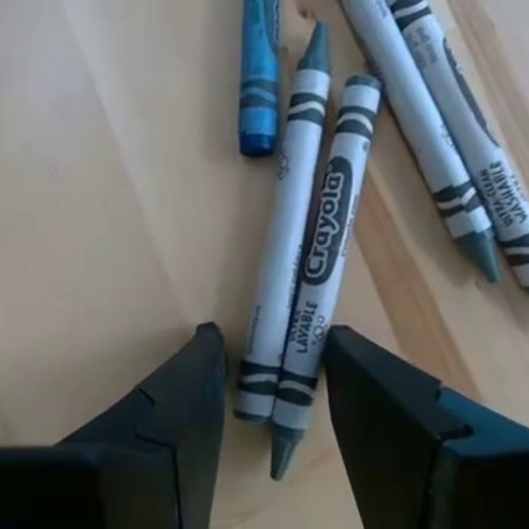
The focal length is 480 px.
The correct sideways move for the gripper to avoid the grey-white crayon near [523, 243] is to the left.
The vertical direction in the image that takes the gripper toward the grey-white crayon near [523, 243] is up.
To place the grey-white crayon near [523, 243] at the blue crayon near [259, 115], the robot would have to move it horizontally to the left in the image.
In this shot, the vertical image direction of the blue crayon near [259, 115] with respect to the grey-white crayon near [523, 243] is up.
